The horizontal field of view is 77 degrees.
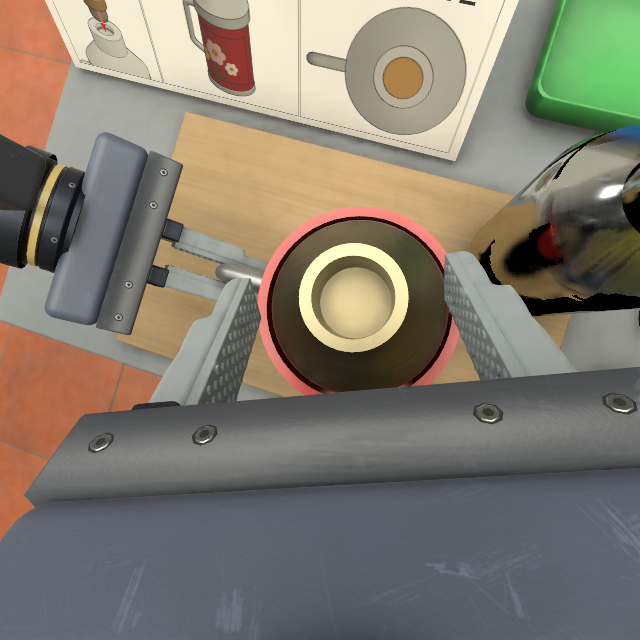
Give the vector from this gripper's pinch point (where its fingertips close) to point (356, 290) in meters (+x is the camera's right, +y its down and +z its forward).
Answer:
(0.005, 0.000, 0.021)

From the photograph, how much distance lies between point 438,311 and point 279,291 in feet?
0.261

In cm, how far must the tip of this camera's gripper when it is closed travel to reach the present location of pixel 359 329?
2.7

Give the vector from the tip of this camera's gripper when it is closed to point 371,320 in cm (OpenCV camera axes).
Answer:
(1.2, 1.3, 1.9)

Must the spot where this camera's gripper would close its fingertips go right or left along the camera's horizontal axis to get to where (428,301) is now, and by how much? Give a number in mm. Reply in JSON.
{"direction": "right", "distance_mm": 40}

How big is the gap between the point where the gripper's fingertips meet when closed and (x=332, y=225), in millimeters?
56

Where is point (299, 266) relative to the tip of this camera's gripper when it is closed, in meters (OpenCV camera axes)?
(-0.021, -0.013, 0.036)

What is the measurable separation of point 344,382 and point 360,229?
0.076 m

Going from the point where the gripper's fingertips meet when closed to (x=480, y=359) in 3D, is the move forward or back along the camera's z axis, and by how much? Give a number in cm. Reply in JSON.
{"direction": "back", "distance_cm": 4.7}

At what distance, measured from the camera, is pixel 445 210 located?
383 millimetres

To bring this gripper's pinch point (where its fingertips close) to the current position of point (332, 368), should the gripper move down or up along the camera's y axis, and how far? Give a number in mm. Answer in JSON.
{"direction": "down", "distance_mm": 37}

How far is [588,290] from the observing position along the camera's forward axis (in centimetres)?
20.7

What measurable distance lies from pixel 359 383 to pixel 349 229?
3.01 inches

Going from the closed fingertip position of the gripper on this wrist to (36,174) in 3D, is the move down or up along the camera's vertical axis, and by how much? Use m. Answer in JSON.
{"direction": "up", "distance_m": 0.046}

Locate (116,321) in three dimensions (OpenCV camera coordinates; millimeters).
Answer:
(-123, 1, 244)

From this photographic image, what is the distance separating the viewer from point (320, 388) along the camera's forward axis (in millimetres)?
229

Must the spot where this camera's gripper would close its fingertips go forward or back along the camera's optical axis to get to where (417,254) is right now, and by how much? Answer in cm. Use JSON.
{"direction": "forward", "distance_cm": 3.3}

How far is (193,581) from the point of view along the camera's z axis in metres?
0.052

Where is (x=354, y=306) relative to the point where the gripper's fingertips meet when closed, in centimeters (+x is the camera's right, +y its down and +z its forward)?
(0.5, 0.7, 2.0)

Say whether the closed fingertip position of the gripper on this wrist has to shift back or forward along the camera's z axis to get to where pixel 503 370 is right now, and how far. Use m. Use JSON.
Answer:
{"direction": "back", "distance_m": 0.066}
